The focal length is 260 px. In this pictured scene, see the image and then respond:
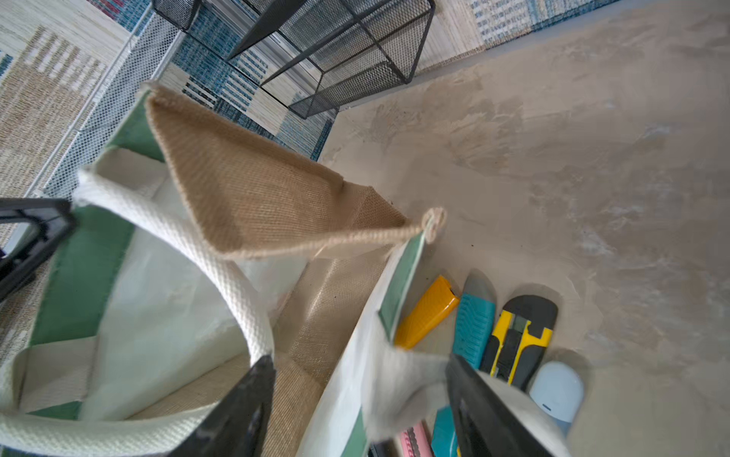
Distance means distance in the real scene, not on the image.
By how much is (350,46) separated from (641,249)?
53.0 cm

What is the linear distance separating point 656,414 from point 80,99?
0.823 meters

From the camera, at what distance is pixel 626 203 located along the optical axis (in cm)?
21.4

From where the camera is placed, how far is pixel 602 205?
0.735 ft

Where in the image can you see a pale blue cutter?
(557, 391)

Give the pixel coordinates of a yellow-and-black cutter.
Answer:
[522,335]

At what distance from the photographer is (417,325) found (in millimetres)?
295

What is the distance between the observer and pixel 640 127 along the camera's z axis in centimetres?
22.6

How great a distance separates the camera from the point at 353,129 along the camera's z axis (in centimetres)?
60.8

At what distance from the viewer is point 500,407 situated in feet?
0.227

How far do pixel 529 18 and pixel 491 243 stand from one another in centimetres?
30.9

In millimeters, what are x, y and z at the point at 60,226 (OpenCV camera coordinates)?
(-173, 0, 147)

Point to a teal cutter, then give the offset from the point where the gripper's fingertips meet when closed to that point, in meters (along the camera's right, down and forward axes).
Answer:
(473, 328), offset (0.109, 0.041, 0.153)

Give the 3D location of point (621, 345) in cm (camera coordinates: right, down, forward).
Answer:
(19.2, 8.1, 18.8)

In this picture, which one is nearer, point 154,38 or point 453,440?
point 453,440

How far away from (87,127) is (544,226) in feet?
2.321

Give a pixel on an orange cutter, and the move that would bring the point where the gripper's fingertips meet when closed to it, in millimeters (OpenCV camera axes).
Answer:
(426, 313), offset (74, 42, 197)

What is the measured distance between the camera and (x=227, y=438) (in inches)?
2.53

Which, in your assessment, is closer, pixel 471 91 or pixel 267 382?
pixel 267 382

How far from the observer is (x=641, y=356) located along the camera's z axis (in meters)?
0.179
